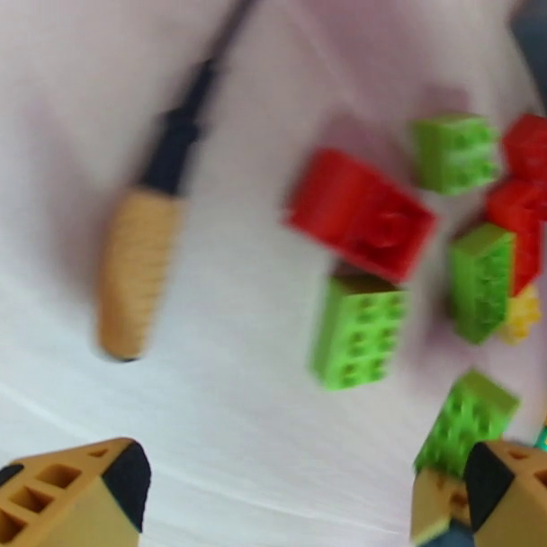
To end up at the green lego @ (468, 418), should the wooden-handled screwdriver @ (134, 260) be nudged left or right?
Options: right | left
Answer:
right
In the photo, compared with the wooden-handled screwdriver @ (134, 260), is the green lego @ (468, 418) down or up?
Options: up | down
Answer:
down
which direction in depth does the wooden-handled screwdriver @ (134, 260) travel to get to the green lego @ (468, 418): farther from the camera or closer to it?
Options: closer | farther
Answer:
farther
